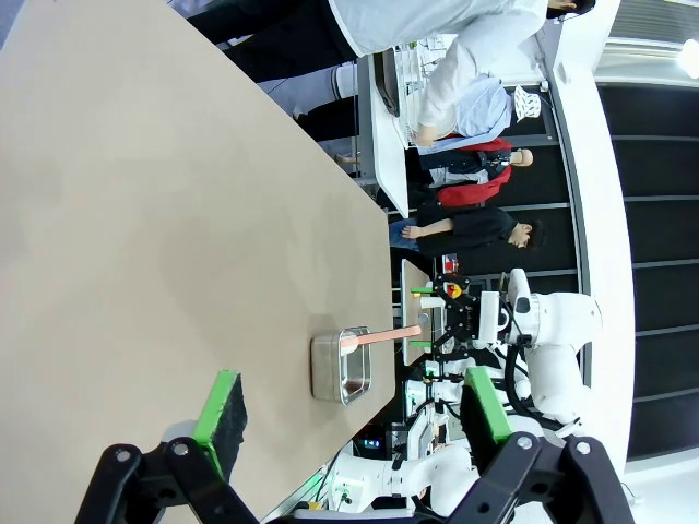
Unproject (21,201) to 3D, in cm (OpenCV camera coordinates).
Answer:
(-22.0, -4.5, 20.0)

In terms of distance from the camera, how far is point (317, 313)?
0.68m

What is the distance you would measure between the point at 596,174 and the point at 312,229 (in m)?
4.62

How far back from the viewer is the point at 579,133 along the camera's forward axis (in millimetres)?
4115

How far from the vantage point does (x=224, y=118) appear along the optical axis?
0.44 meters

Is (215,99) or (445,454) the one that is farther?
(445,454)

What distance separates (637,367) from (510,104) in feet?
11.42

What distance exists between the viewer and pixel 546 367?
609 mm

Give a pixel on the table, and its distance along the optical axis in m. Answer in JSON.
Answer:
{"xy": [132, 218], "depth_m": 0.305}

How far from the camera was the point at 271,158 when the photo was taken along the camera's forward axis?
1.808ft

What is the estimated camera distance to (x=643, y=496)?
2855mm

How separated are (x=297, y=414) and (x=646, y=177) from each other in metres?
5.07

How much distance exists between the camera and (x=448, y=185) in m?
3.15

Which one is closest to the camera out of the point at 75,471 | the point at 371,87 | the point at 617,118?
the point at 75,471

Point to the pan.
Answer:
(341, 366)

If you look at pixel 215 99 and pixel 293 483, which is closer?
pixel 215 99

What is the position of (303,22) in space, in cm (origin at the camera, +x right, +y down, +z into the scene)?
(-12.3, -67.0, 93.5)

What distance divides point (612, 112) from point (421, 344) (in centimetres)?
407.6

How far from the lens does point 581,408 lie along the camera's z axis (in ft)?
1.98
